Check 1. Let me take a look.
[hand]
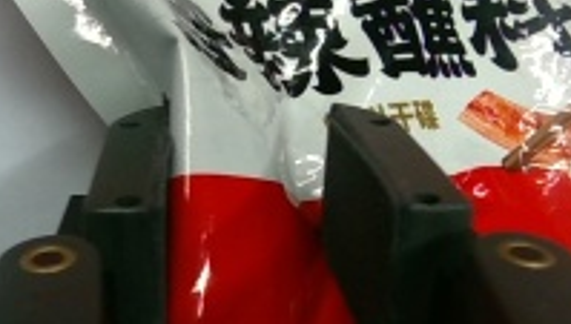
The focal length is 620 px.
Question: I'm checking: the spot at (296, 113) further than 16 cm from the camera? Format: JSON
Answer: {"estimate": false}

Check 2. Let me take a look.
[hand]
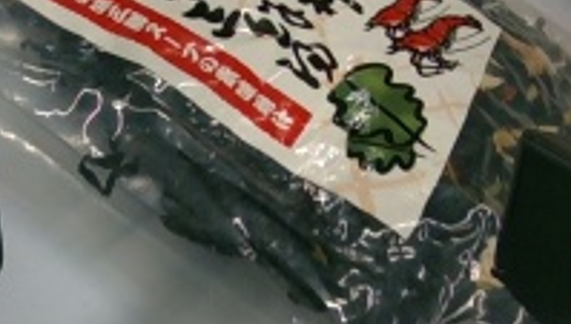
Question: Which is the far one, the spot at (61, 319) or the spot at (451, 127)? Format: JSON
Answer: {"estimate": "spot at (451, 127)"}

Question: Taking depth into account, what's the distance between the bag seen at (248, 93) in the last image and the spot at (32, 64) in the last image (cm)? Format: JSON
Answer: {"estimate_cm": 5.3}

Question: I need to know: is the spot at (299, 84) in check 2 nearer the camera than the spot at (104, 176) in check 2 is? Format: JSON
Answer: {"estimate": false}

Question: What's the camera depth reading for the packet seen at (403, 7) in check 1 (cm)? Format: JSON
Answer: {"estimate_cm": 13.9}

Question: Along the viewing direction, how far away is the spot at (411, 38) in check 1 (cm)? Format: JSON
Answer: {"estimate_cm": 13.6}

